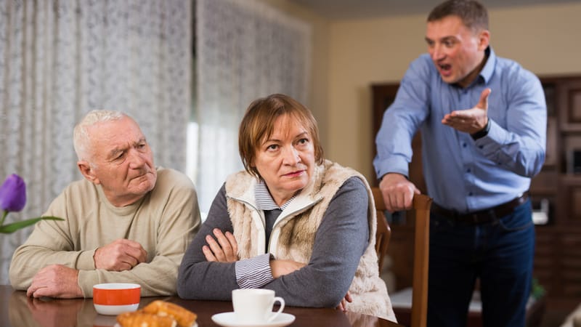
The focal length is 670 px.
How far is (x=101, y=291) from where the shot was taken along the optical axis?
136cm

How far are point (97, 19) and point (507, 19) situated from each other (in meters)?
4.27

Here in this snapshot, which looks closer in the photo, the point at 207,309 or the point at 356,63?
the point at 207,309

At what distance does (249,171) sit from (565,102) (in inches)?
205

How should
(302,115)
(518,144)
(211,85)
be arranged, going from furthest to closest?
(211,85)
(518,144)
(302,115)

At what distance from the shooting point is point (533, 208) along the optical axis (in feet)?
20.9

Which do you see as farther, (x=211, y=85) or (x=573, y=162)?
(x=573, y=162)

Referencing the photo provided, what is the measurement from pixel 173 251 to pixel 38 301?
378 mm

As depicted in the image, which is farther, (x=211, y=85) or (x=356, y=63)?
(x=356, y=63)

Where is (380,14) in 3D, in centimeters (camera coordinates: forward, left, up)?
(706, -94, 155)

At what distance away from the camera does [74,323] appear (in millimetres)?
1331

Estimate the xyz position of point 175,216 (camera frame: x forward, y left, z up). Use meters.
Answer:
(1.90, 0.32, -0.15)

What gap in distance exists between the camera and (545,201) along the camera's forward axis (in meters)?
6.33

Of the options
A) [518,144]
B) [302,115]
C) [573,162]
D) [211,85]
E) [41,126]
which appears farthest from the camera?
[573,162]

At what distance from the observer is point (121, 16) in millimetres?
4328

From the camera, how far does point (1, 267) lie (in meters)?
3.55

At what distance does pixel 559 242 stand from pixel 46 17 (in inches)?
191

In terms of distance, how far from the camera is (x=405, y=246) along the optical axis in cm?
660

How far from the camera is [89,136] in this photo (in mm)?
1914

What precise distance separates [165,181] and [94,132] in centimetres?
25

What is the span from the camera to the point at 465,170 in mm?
2479

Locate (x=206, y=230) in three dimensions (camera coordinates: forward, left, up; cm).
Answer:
(177, 22, -18)

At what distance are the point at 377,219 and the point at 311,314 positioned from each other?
613 mm
